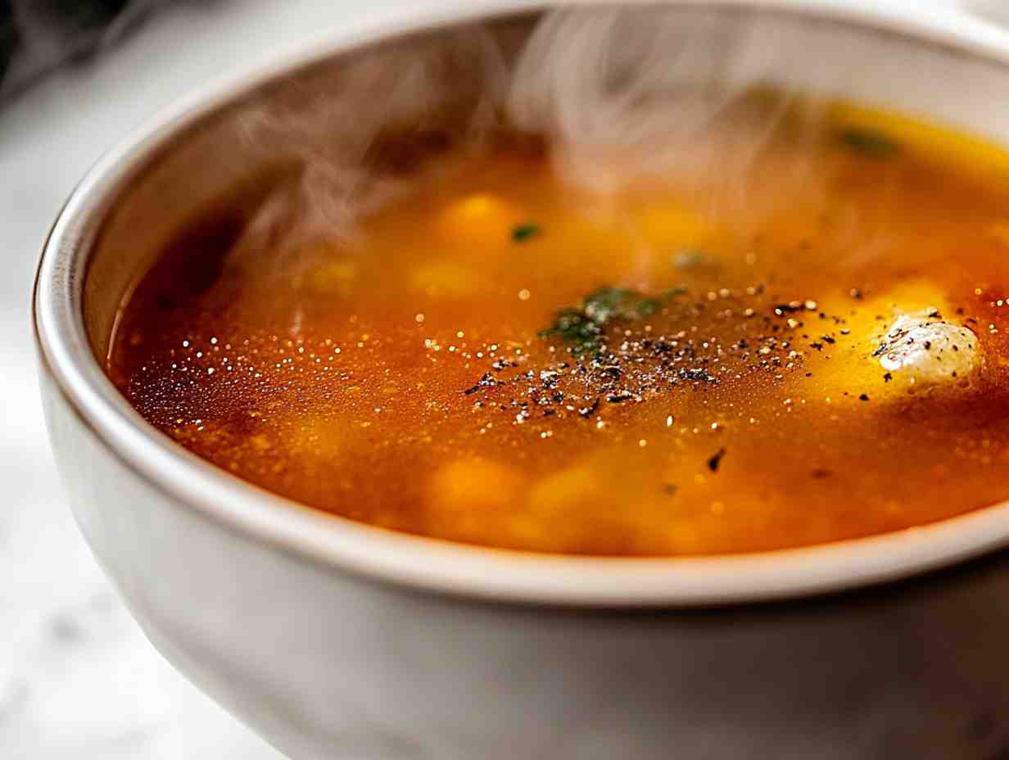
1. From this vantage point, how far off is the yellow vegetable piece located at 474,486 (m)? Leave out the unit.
0.214
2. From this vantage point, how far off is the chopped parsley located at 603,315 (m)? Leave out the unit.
0.248
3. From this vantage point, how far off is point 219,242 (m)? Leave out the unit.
0.263
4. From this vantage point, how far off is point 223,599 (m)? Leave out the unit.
0.189
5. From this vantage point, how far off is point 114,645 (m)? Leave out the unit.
0.249
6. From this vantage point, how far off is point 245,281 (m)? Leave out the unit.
0.257
